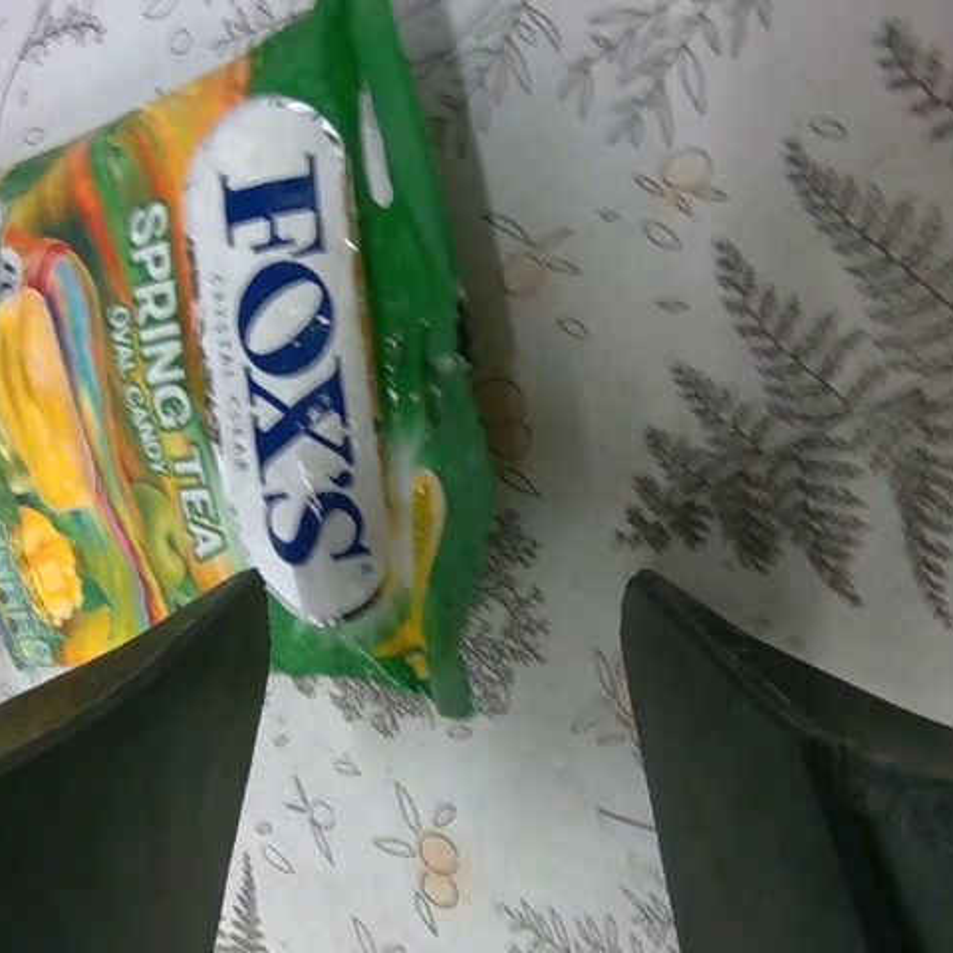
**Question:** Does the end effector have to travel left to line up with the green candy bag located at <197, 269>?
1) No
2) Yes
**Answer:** 2

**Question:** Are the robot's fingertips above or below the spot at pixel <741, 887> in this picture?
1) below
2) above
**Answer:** 2

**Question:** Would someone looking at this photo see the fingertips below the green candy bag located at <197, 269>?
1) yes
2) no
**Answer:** 1

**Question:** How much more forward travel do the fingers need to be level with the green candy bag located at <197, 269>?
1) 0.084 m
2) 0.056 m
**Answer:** 2

